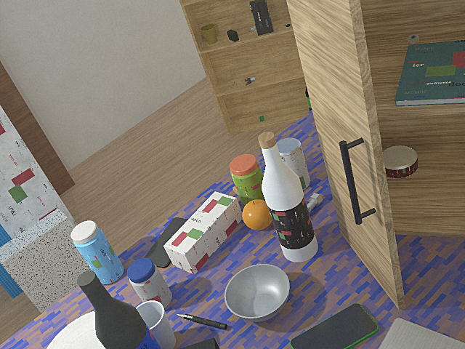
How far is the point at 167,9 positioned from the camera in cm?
367.5

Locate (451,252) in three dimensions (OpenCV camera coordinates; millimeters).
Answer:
(421, 150, 1032)

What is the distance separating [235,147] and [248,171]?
2.00 meters

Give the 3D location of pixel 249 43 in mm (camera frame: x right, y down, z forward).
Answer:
(99, -756, 3116)

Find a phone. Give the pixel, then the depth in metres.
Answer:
(338, 331), 0.962 metres

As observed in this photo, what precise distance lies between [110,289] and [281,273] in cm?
41.4

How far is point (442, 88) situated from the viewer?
2.969 ft

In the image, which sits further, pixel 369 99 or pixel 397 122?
pixel 397 122

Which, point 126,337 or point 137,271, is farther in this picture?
point 137,271

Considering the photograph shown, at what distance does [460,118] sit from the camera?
3.877 ft

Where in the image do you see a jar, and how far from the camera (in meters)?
[247,178], 1.235 meters

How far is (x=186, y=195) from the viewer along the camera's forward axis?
3.00 m

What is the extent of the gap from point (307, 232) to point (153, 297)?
0.34 metres

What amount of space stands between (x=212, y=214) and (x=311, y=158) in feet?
1.07

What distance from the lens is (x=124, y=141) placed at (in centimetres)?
366.5

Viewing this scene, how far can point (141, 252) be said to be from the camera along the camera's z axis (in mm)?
1290

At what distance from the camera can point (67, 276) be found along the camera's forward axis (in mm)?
2599

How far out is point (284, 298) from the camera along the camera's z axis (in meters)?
1.04

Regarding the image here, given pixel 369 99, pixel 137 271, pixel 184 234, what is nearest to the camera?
pixel 369 99
